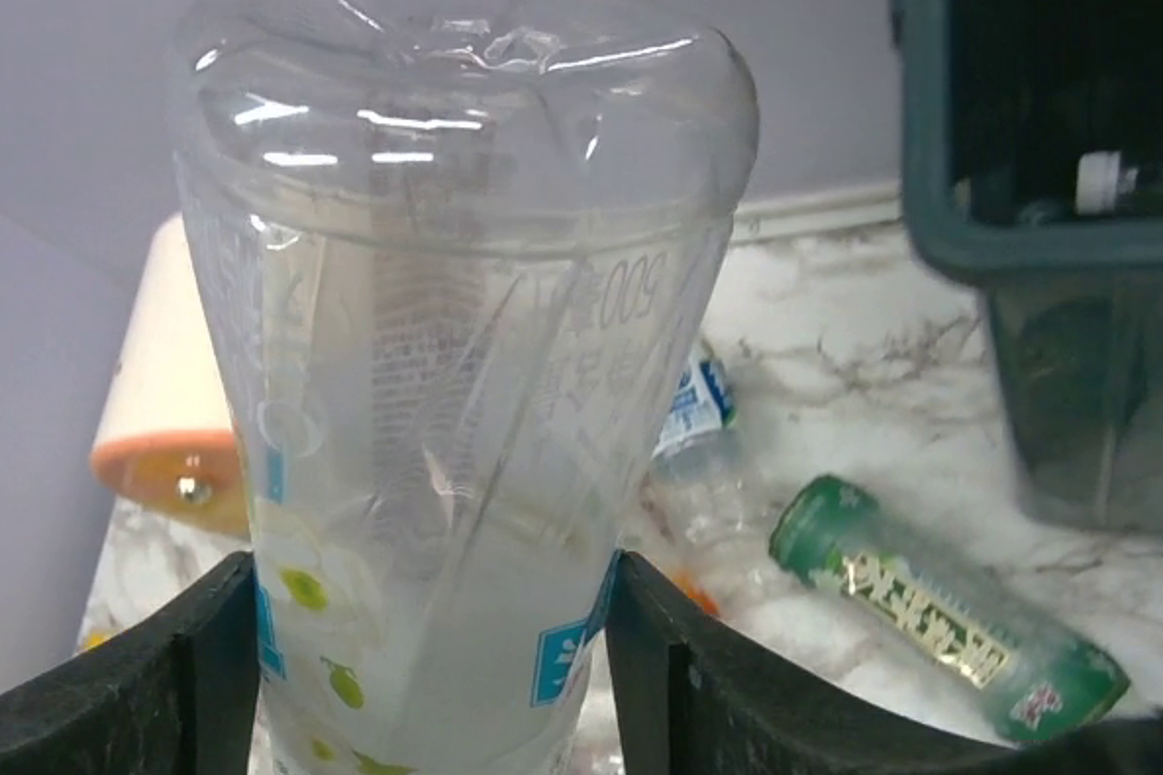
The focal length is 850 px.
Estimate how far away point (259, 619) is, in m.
0.132
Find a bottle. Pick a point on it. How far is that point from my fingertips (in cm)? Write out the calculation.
Where the fingertips would meet: pixel (435, 568), depth ≈ 14.9 cm
Bottle: pixel (1042, 681), depth ≈ 39.6 cm
Ahead = object depth - fingertip depth = 39.6 - 14.9 = 24.7 cm
Right of the fingertips ≈ 27.4 cm
Down from the fingertips ≈ 8.5 cm
Total distance = √(ahead² + right² + down²) = √(24.7² + 27.4² + 8.5²) = 37.9 cm
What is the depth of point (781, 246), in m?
0.608
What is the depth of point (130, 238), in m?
0.850
